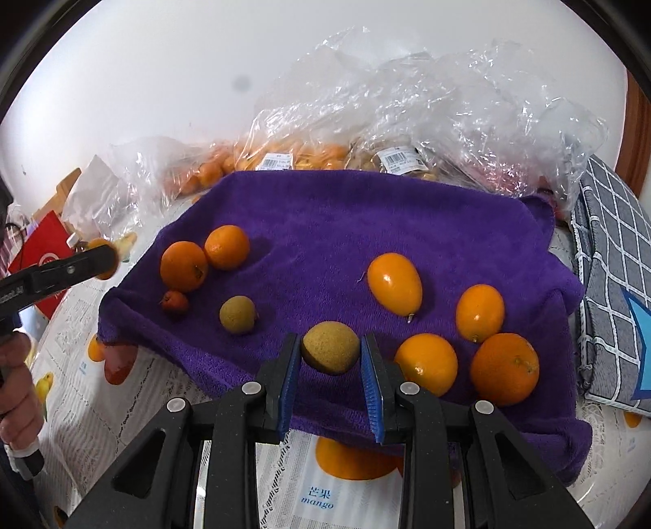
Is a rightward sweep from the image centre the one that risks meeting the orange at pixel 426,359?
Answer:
Yes.
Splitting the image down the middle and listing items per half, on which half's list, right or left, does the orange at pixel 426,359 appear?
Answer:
Right.
